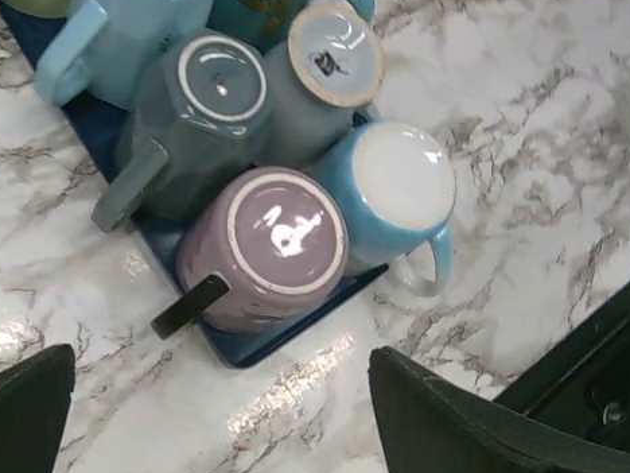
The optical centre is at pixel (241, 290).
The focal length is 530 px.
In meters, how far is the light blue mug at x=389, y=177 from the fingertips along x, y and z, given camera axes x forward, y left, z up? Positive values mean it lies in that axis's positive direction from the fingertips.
[0.170, -0.096, 0.087]
